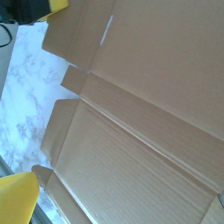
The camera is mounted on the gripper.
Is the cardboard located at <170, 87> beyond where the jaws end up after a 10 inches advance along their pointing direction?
No.

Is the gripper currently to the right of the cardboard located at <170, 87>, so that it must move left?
No.

